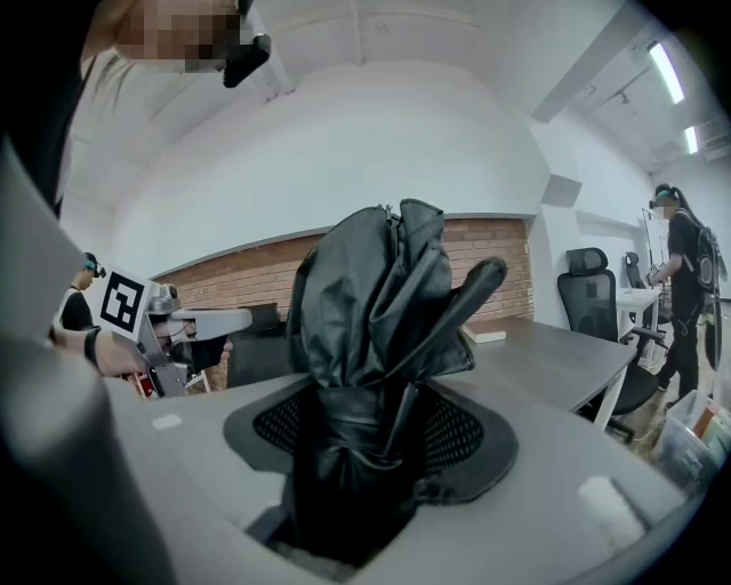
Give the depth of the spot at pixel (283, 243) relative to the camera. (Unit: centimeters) 104.3 centimeters
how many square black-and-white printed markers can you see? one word One
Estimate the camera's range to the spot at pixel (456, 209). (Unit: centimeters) 84.1 centimeters
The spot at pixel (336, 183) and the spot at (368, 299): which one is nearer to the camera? the spot at (368, 299)
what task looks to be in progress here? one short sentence A gripper is handling a dark, crumpled item over a desk.
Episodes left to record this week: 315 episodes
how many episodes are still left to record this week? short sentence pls There are 315 episodes left to record this week.
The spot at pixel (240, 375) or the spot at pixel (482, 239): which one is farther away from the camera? the spot at pixel (482, 239)
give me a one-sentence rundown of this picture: A fisheye view of an office-like room with white and brick walls, a bunched-up shiny black item in front of the camera, desks, office chairs and people in the background.
